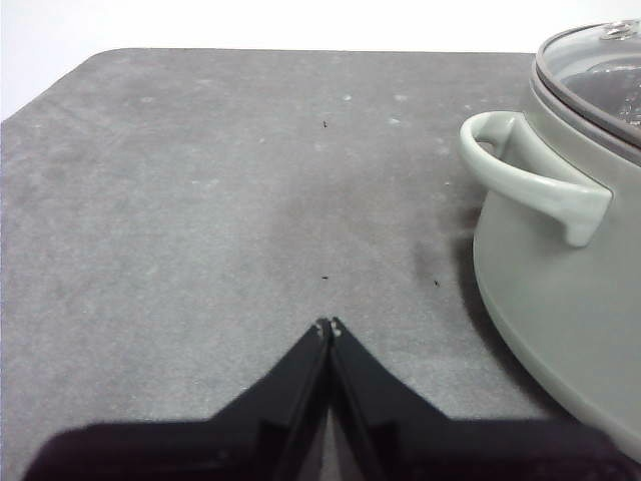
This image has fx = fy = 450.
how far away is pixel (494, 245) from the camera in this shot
I'd say 24.0 centimeters.
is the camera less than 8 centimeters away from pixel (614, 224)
No
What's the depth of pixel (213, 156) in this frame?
Around 43.5 centimeters.
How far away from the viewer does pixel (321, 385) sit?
Around 10.7 centimeters.
